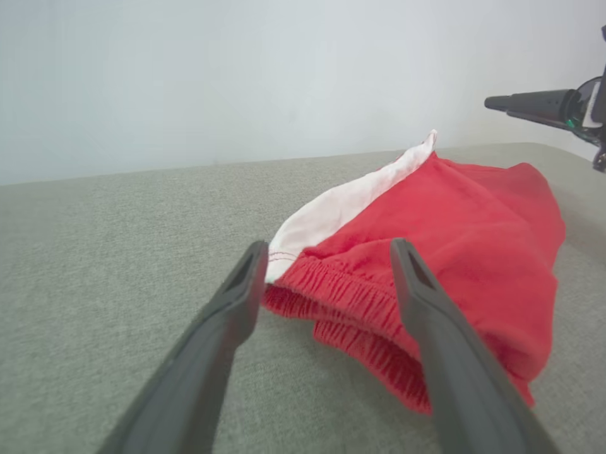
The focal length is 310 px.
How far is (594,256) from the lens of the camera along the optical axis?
25.2 centimetres

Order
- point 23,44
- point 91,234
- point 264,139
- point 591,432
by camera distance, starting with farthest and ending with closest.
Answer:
1. point 264,139
2. point 23,44
3. point 91,234
4. point 591,432

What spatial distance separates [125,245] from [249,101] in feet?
1.063

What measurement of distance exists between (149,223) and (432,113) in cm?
55.0

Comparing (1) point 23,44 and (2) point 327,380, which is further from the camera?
(1) point 23,44

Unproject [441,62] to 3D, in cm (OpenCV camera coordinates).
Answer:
(24.5, -29.1, 52.4)

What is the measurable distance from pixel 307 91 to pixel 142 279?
0.395m

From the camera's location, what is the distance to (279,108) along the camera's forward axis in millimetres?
476

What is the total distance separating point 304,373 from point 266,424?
2.8 cm

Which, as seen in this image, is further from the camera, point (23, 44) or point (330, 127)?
point (330, 127)

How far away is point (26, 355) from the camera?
136 millimetres

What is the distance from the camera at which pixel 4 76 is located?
13.69 inches

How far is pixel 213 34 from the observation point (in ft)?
1.301

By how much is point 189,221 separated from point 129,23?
0.292 m

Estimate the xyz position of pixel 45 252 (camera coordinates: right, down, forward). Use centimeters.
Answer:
(-15.4, 1.5, 18.7)

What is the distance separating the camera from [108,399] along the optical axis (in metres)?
0.125

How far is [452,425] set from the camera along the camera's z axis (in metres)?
0.057

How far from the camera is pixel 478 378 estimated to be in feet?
0.188

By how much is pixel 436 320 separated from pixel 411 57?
54.8 cm

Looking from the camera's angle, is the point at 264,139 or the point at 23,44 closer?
the point at 23,44

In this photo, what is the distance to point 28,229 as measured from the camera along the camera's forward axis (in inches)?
8.04

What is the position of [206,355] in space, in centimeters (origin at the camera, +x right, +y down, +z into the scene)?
(-2.1, 2.8, 6.7)

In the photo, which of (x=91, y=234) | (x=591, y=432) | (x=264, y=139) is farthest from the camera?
(x=264, y=139)
